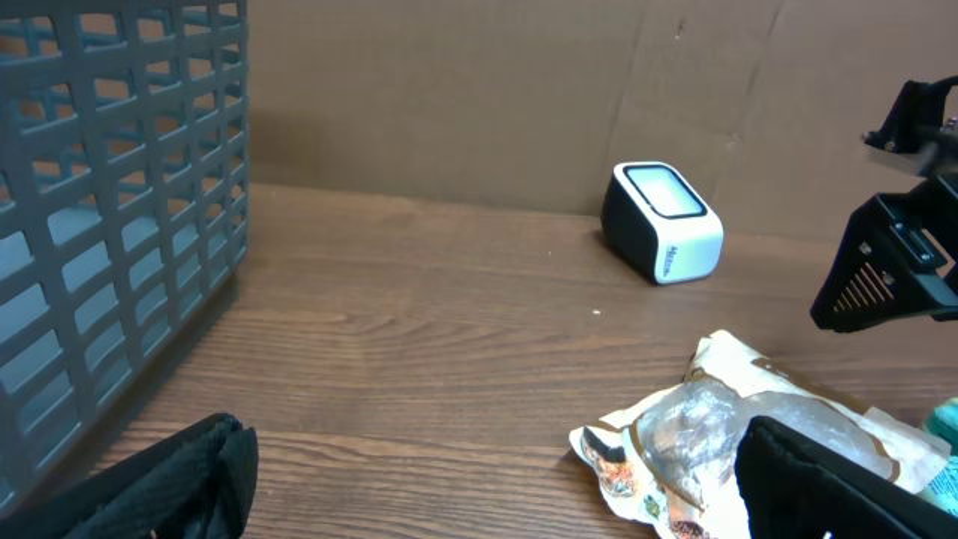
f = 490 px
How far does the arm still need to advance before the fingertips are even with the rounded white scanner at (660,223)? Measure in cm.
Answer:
37.4 cm
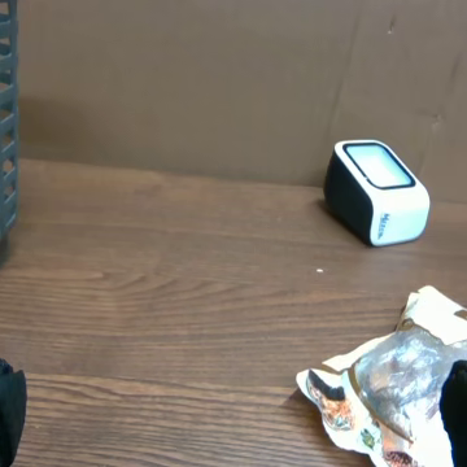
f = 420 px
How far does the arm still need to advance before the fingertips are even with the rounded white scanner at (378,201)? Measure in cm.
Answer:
36.7 cm
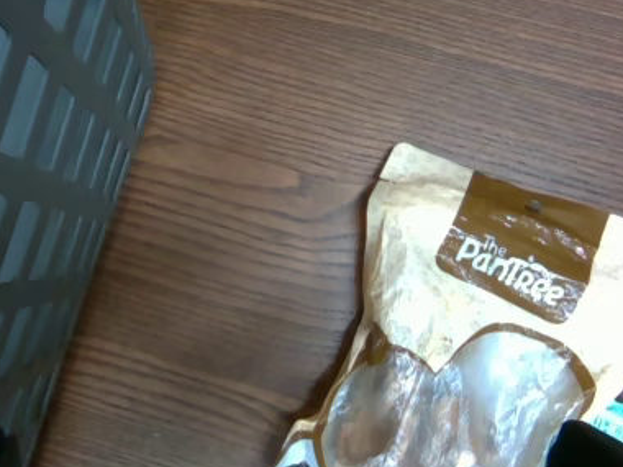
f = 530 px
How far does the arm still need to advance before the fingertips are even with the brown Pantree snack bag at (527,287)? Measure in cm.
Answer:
15.9 cm
